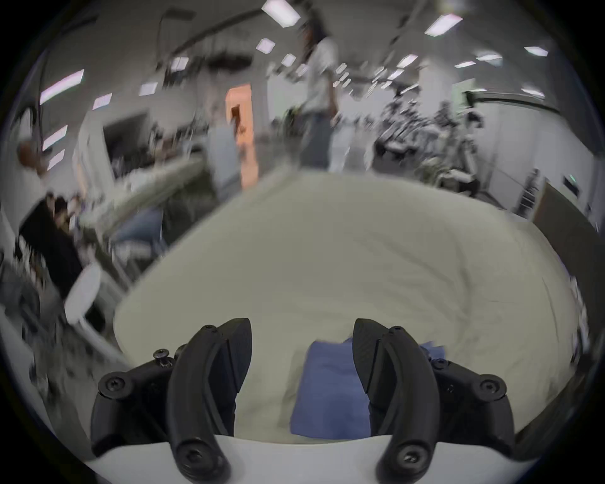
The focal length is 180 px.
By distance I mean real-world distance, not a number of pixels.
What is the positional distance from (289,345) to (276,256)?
201 millimetres

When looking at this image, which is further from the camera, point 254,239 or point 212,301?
point 254,239

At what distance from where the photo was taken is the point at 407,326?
255mm

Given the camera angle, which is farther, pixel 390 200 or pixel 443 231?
pixel 390 200

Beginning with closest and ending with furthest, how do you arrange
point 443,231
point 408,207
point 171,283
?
1. point 171,283
2. point 443,231
3. point 408,207

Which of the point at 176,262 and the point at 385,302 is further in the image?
the point at 176,262

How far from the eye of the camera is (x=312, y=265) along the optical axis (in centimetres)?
37.5

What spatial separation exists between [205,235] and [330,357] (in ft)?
1.47

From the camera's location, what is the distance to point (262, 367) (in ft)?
0.73

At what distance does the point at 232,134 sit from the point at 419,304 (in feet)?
8.68

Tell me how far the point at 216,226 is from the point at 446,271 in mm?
636

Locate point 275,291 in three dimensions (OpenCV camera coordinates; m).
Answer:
(-0.052, 0.092, 0.330)

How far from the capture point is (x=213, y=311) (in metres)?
0.29

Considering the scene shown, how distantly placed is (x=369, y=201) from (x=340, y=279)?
34.4 centimetres

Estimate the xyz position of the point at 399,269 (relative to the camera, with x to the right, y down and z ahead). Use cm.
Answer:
(20.9, 5.8, 34.9)

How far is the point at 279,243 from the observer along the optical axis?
1.408 ft

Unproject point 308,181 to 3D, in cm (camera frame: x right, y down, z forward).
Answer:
(2.2, -25.5, 70.8)

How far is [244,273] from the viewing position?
364mm

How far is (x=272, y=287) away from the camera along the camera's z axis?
0.34 m

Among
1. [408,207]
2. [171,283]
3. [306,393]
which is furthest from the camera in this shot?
[408,207]

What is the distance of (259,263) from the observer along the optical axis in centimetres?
38.5

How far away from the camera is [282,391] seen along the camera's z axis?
195 millimetres

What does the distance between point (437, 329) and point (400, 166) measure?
2.82 metres
